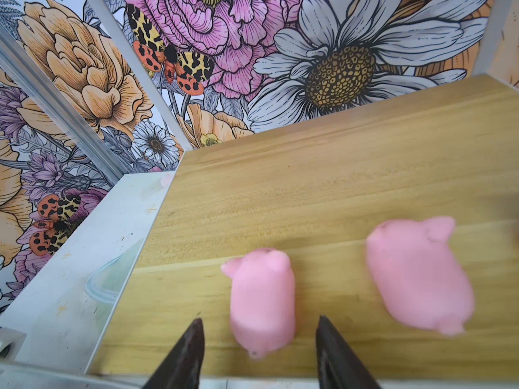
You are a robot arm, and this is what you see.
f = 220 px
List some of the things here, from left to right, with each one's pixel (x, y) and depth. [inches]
pink pig toy: [262, 318], 3.5 in
pink pig toy: [419, 281], 3.1 in

